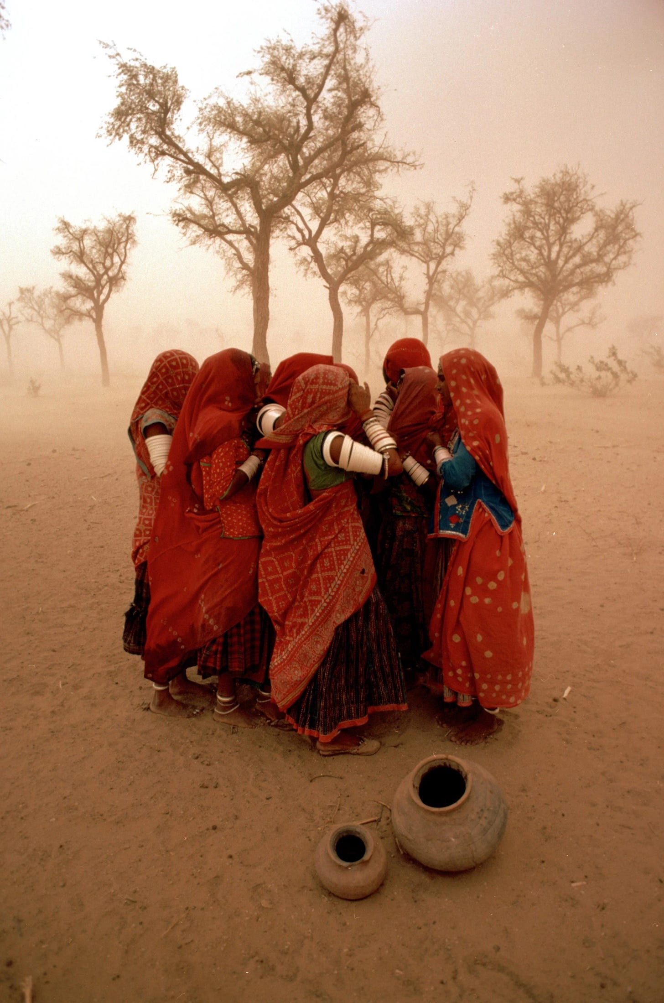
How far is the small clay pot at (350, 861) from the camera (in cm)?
218.8
